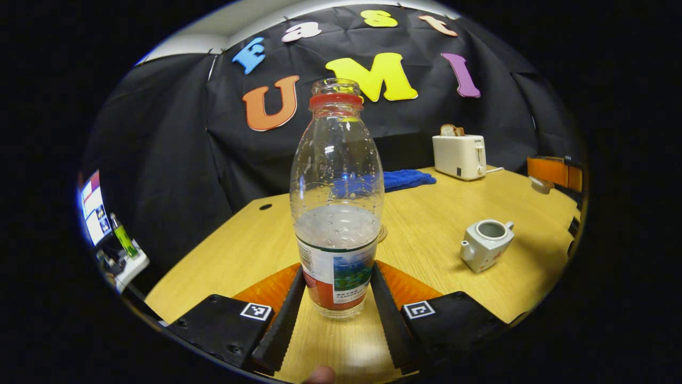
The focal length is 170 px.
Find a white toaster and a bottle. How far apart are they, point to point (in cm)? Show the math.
White toaster: at (458, 150), depth ≈ 42.5 cm
Bottle: at (337, 172), depth ≈ 8.7 cm
Gap in the image plane ≈ 40.8 cm
Depth gap = 42.5 - 8.7 = 33.8 cm
Total distance = sqrt(gap in the image plane^2 + depth gap^2) = sqrt(40.8^2 + 33.8^2) = 53.0 cm
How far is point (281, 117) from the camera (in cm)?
63.2
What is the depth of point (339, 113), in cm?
8.9
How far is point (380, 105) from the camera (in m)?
0.575
